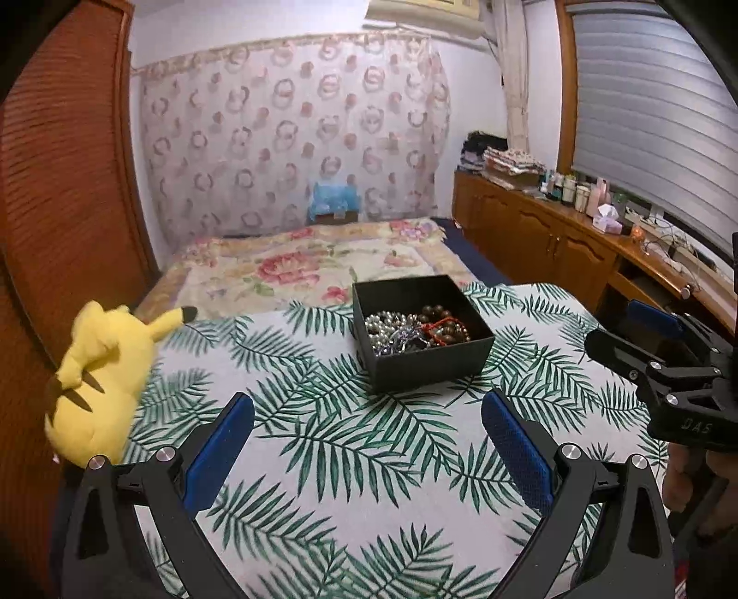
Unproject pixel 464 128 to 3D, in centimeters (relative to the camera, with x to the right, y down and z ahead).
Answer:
(76.8, -148.1, 183.2)

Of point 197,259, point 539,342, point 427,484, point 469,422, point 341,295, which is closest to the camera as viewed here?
point 427,484

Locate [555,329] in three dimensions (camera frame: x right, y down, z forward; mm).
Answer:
(281, 25, 362)

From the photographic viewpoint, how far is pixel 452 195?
2164 mm

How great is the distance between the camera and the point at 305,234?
1.363m

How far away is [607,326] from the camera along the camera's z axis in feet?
3.601

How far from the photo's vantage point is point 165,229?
1.741 meters

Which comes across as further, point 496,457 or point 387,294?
point 387,294

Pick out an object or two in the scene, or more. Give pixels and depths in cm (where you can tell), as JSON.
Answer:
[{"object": "yellow Pikachu plush", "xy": [104, 373]}, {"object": "palm-leaf tablecloth", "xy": [360, 452], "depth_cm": 23.2}, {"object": "red cord", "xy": [441, 327]}, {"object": "open black box", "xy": [429, 364], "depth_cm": 26.9}]

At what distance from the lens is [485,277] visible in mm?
1060

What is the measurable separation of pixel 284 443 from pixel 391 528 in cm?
12.3

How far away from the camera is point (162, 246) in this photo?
1807 mm

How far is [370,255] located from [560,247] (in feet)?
3.261

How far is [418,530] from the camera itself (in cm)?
17.3

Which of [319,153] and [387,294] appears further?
[319,153]

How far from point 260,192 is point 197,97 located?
0.931 meters

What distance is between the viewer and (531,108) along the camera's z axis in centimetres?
144.7

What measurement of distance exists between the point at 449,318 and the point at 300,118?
1941 millimetres
